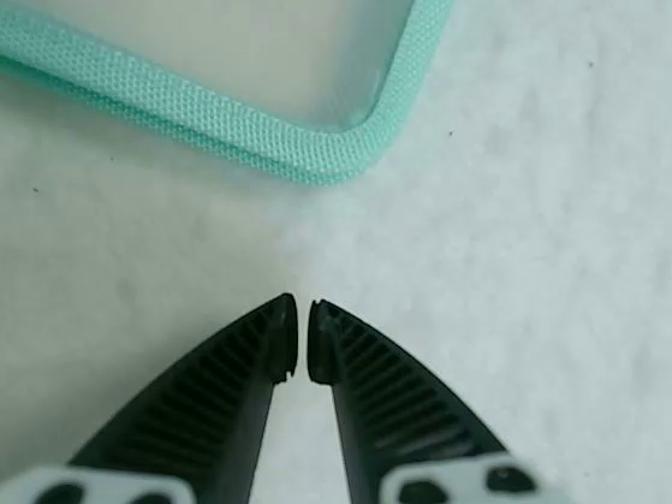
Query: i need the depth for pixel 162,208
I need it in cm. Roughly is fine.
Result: Looks like 16 cm.
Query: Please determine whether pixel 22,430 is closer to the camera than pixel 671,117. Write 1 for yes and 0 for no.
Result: 1
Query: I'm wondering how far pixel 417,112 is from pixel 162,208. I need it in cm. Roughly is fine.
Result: Around 9 cm, point to point.
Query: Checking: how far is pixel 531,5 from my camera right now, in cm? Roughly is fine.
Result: Approximately 19 cm.
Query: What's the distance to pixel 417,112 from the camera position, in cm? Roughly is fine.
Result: I'd say 18 cm.
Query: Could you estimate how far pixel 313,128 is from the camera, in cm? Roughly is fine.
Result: Around 17 cm.
